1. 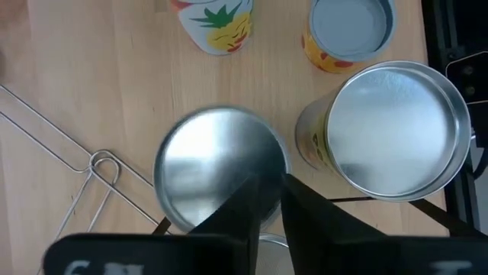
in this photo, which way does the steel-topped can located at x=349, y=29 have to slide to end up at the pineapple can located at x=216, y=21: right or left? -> left
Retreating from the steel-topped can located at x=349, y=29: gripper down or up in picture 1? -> down
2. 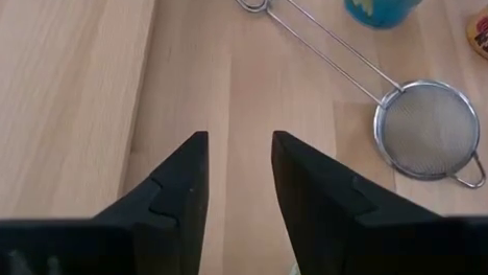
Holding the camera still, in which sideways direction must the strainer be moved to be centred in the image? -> left
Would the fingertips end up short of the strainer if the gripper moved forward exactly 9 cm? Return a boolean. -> True
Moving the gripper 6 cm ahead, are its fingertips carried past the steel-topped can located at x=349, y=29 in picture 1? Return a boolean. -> False
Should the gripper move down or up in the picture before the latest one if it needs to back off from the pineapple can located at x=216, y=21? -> down
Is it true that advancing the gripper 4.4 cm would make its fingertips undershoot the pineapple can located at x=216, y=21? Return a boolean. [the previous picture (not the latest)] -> True
